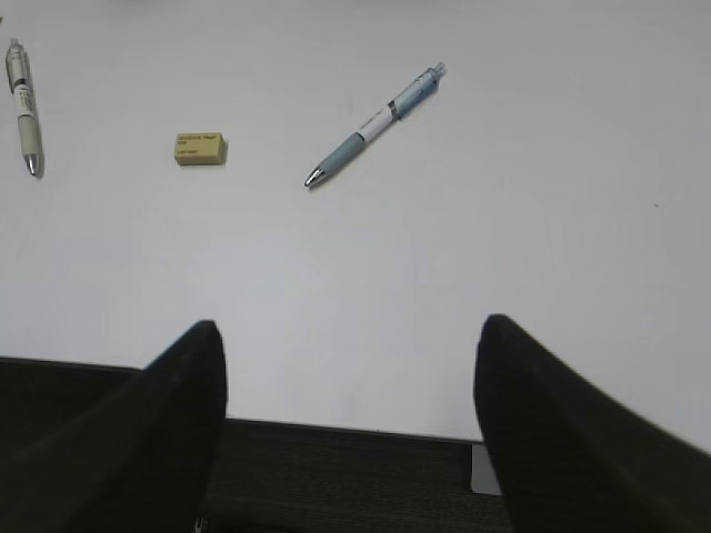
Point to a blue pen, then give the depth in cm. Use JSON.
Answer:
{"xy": [376, 122], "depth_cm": 38.9}

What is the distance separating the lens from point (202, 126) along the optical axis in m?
0.41

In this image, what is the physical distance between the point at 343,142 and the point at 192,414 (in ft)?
1.03

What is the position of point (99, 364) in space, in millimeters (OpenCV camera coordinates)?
(-156, 71, 332)

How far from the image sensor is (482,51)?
1.394 feet

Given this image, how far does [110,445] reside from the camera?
0.07 m

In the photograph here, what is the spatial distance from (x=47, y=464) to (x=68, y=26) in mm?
494

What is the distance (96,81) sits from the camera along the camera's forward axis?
43.4 centimetres

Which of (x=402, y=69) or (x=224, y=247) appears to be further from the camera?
(x=402, y=69)

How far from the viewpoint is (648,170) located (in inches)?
14.54

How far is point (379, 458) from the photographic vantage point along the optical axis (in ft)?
3.33

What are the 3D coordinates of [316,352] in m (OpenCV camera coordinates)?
(-0.025, 0.063, 0.327)

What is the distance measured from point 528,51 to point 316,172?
0.20 meters

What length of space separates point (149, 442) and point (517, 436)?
0.201ft

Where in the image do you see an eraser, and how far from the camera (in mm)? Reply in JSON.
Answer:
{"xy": [201, 148], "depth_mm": 386}

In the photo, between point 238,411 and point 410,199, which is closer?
point 238,411

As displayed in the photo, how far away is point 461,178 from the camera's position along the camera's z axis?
0.38m

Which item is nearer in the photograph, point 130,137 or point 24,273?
point 24,273

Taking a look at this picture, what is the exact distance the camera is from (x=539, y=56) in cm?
41.9
